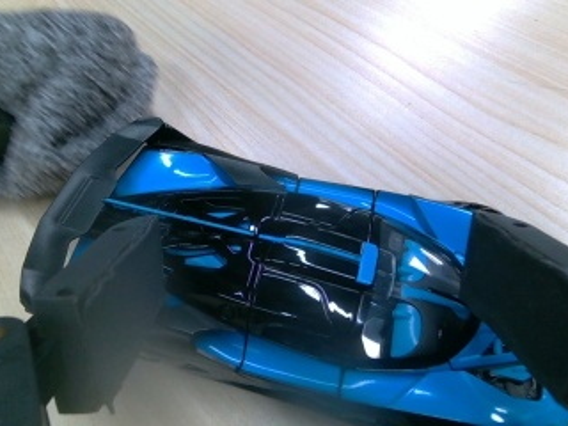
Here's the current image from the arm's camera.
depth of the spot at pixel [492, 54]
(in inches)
8 in
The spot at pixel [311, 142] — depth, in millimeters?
165 mm
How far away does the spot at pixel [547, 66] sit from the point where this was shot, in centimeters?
19 cm
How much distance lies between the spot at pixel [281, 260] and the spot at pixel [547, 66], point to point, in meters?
0.18 m
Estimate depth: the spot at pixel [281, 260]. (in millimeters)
103 mm
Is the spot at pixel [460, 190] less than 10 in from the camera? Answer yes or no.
yes
